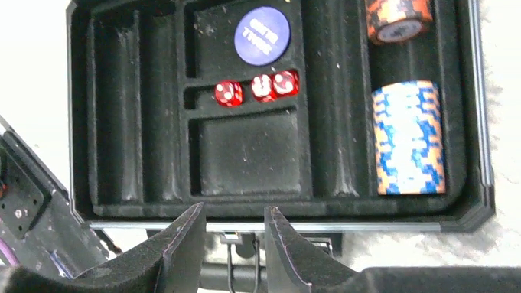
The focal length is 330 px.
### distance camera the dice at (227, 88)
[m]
0.273 m

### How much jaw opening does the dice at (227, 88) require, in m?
0.023 m

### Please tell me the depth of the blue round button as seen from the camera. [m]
0.271 m

